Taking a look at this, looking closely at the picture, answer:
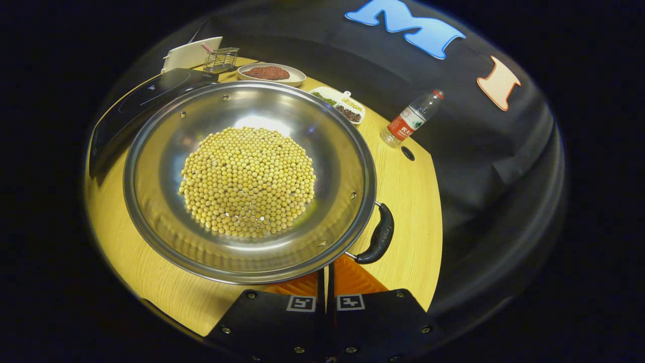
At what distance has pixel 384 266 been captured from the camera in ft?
0.65

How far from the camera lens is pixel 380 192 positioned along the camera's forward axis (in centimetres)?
27.9

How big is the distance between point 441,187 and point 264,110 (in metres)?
0.71

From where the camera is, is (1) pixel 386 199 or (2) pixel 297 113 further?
(1) pixel 386 199

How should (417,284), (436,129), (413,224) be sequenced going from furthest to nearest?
(436,129) > (413,224) > (417,284)

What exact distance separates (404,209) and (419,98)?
0.30 metres

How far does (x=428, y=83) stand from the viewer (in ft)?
1.07

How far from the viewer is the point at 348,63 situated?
0.38 meters

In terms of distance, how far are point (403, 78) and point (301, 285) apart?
1.919 feet

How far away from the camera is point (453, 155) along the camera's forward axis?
459 mm

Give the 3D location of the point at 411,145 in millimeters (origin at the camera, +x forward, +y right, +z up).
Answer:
(461, 287, 148)

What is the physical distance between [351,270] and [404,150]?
420mm

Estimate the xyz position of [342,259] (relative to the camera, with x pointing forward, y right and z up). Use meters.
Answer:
(0.120, 0.015, -0.069)

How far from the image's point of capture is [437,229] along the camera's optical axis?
0.956ft

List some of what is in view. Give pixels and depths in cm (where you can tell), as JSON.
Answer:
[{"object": "pot", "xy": [249, 179]}, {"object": "wooden table", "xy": [413, 201], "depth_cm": 30.5}, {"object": "induction cooktop", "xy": [143, 98]}]

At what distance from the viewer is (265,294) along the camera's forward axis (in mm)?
64

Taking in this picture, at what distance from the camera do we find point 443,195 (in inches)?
22.54

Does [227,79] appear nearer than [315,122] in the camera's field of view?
No
